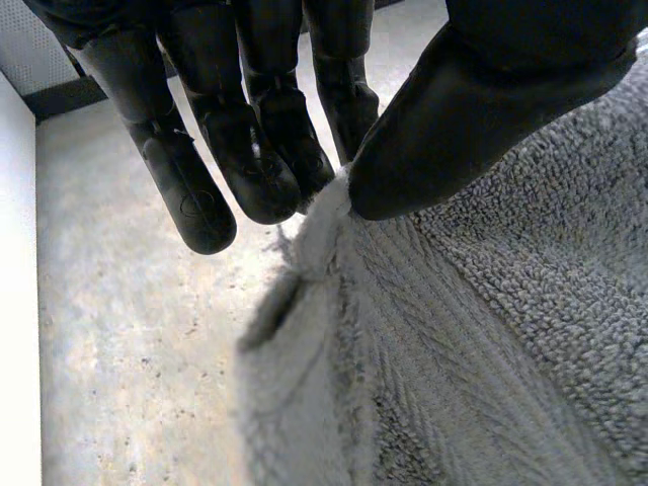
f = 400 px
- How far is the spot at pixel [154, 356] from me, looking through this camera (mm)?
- about 585 mm
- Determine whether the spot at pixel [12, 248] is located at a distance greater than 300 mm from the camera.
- yes
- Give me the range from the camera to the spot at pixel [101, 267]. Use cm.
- about 70.4 cm
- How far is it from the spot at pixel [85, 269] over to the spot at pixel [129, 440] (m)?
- about 0.333 m
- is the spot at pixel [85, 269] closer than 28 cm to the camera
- no
